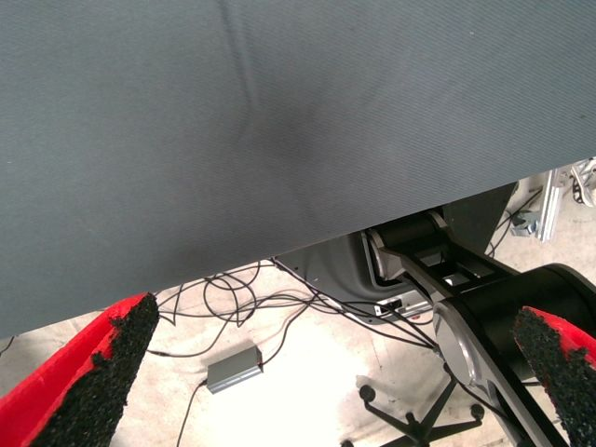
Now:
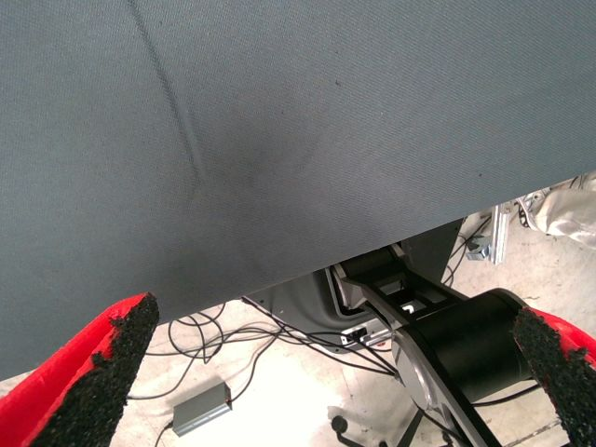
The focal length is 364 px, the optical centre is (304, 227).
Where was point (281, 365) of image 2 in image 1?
[312, 333]
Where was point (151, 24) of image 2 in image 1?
out of view
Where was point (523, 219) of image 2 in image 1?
[577, 194]
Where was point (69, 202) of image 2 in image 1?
[108, 133]
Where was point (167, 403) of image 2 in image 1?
[201, 362]
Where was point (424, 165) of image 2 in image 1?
[514, 102]
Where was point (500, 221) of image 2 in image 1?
[552, 195]
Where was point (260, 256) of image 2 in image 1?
[316, 205]
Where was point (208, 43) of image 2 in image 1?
out of view
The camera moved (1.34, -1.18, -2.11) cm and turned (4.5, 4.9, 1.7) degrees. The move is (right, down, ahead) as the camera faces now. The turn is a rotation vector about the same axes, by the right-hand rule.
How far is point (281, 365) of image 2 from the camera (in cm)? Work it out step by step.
Same point in image 1: (312, 333)
Lens distortion: small
With the camera's turn undone = (312, 333) rotated by (-4.5, -4.9, -1.7) degrees = (284, 365)
Parallax in x = 284 − 281 = 3 px, too small to triangulate
Estimated depth ≈ 128.2 cm
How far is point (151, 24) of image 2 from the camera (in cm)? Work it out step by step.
Same point in image 1: out of view, so can't triangulate
Estimated depth ≈ 13.1 cm
